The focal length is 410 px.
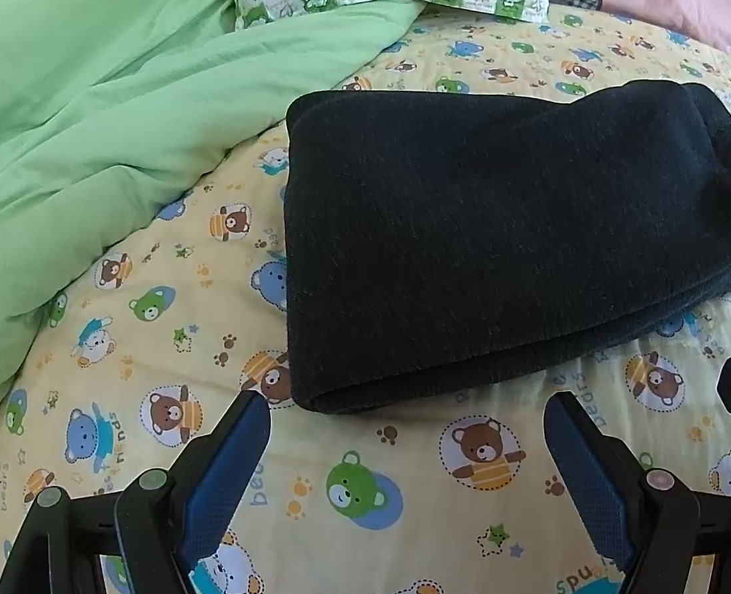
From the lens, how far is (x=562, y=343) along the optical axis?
131 mm

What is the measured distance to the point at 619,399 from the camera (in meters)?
0.147

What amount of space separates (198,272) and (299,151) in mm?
94

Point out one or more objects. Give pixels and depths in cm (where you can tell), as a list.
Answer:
- dark pants [495, 244]: 13.3 cm
- green duvet [38, 118]
- yellow bear-print sheet [402, 543]: 12.6 cm

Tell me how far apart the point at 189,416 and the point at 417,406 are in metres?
0.100

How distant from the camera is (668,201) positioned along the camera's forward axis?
13.4 centimetres

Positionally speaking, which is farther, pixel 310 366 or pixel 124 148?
pixel 124 148

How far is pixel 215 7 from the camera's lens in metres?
0.348

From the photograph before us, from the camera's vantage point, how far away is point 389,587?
0.116 metres

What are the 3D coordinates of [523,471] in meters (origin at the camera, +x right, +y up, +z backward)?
(0.058, -0.067, -0.136)

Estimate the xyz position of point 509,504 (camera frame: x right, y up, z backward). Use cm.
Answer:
(5.1, -7.7, -12.9)

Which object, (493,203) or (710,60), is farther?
(710,60)

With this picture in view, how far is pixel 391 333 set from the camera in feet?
0.418

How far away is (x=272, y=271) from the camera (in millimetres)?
214

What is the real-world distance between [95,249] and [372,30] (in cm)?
32.1

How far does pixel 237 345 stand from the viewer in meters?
0.189

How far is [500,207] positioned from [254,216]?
15.7cm
